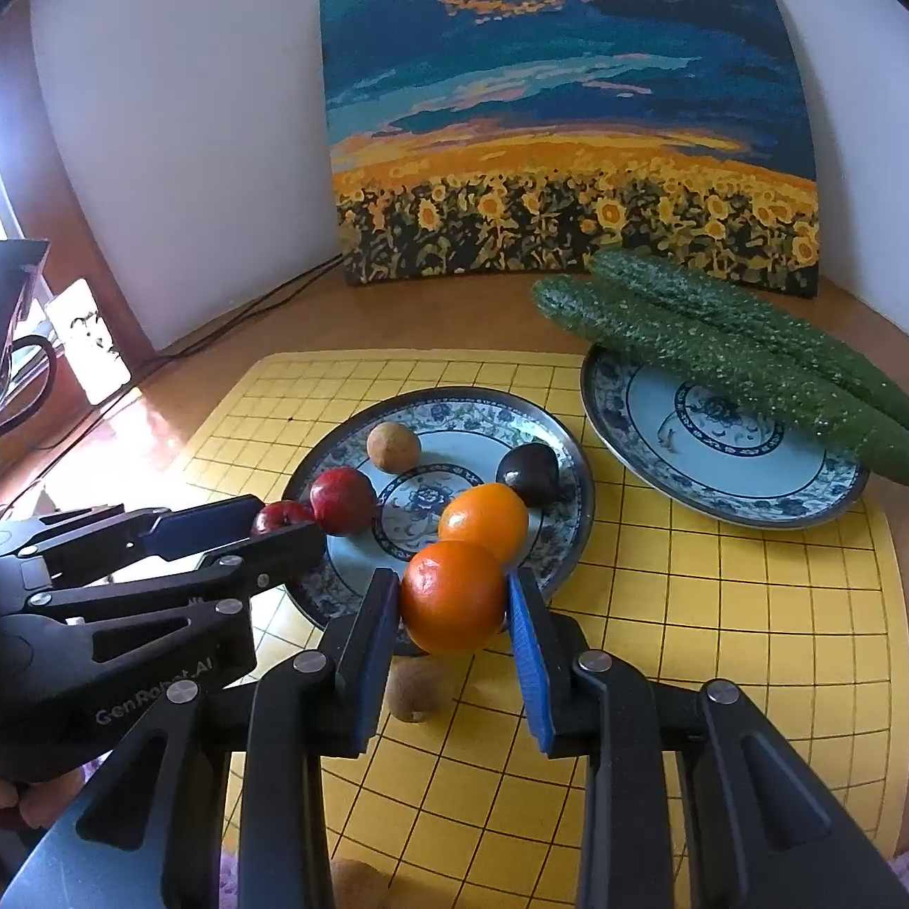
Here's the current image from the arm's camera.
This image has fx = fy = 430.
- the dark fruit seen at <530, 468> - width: 27 mm
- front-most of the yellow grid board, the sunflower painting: the yellow grid board
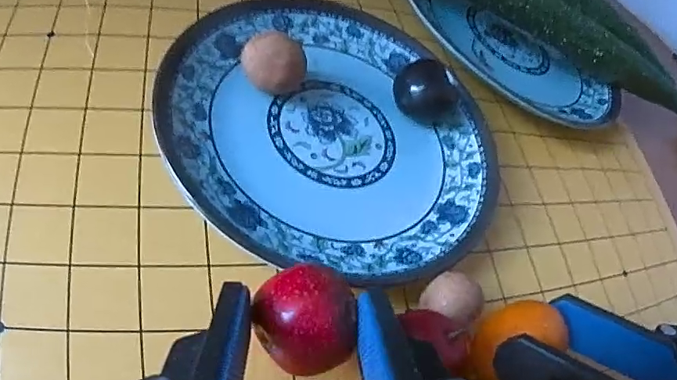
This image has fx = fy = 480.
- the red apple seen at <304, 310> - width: 27 mm
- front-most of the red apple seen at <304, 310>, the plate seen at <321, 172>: the red apple
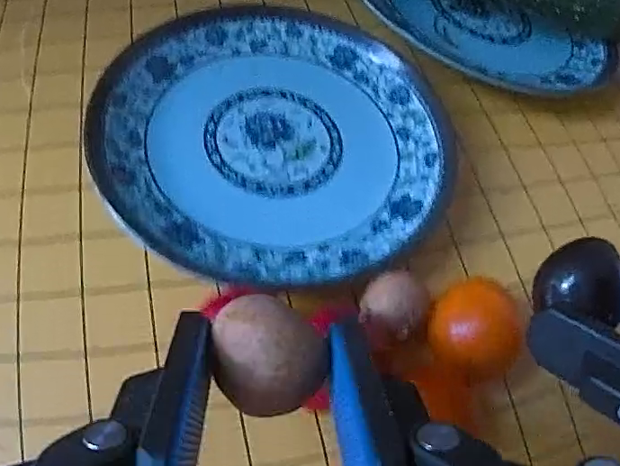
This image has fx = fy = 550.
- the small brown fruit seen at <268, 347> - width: 26 mm
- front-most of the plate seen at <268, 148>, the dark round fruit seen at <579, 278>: the dark round fruit
